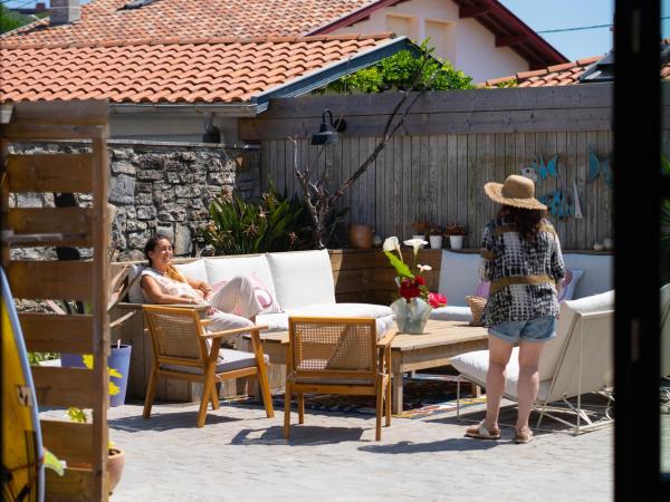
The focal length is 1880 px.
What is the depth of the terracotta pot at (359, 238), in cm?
1892.7
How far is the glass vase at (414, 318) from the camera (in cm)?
1394.0
